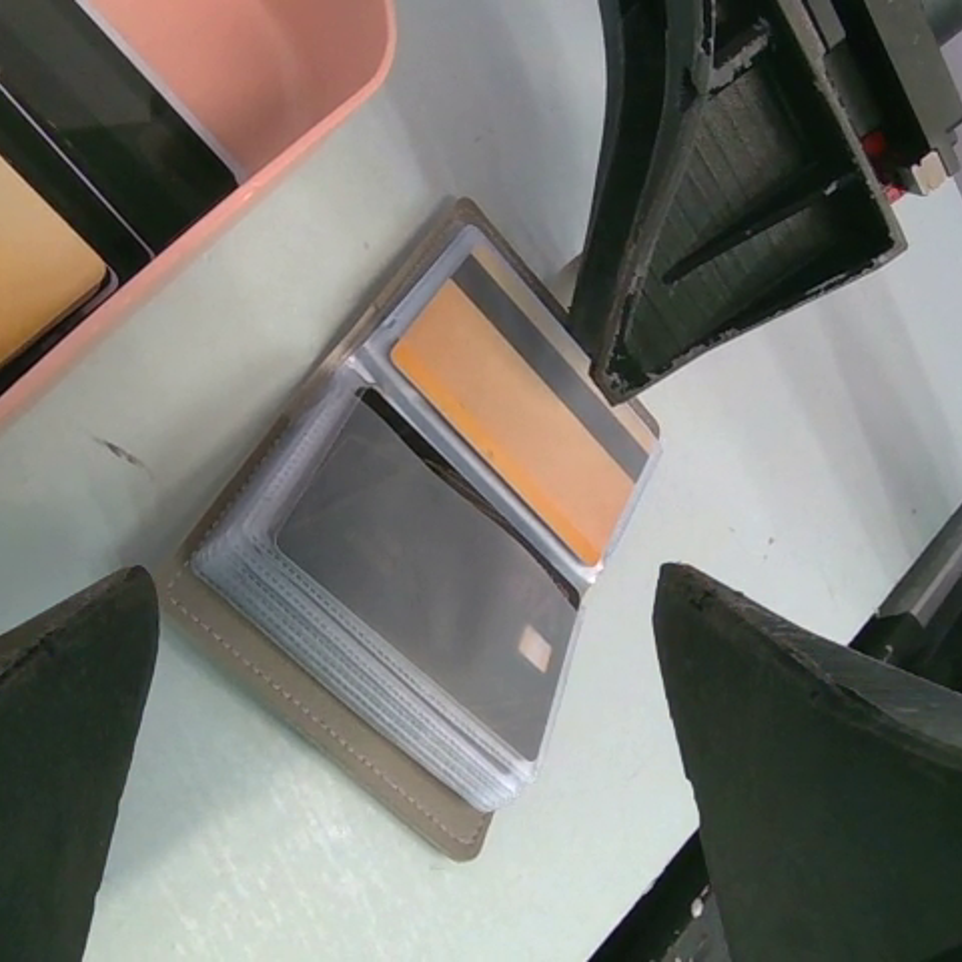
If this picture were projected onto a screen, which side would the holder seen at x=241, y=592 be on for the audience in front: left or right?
Left.
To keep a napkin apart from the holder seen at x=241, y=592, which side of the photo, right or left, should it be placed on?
Right.
